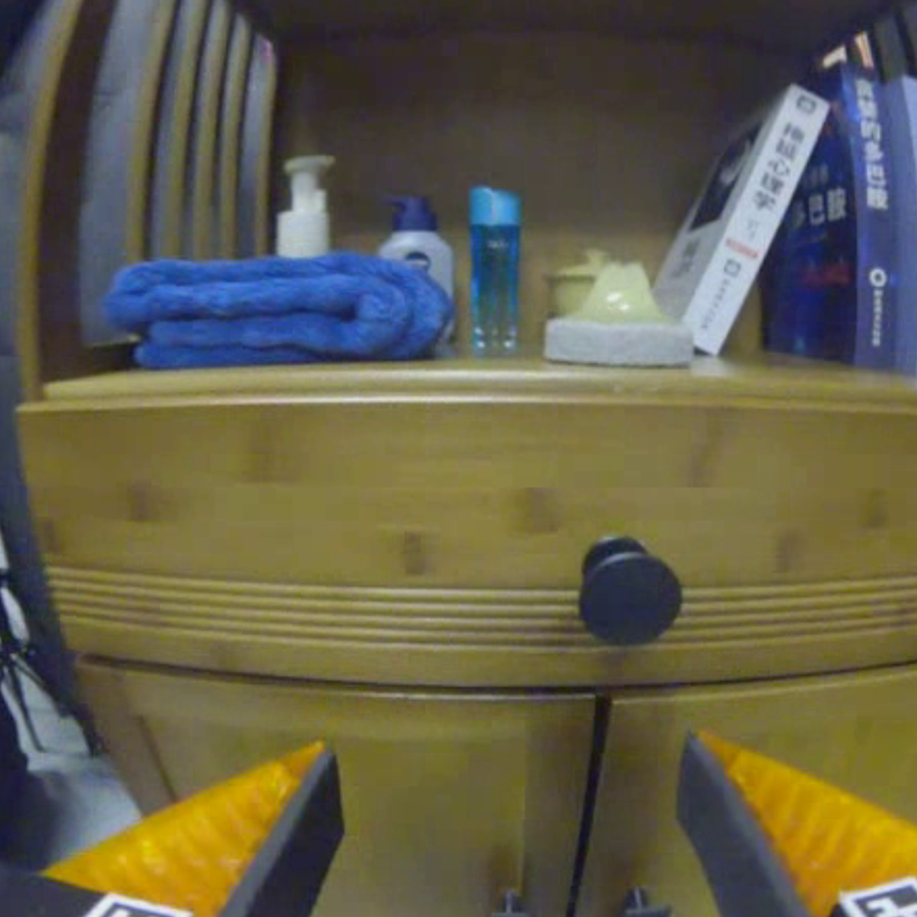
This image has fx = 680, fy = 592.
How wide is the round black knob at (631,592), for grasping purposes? 38 millimetres.
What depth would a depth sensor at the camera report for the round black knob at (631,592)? 238 millimetres.
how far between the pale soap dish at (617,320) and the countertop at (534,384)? 70 millimetres.
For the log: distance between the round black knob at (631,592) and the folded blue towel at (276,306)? 222 millimetres.
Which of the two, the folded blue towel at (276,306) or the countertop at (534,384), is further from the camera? The folded blue towel.
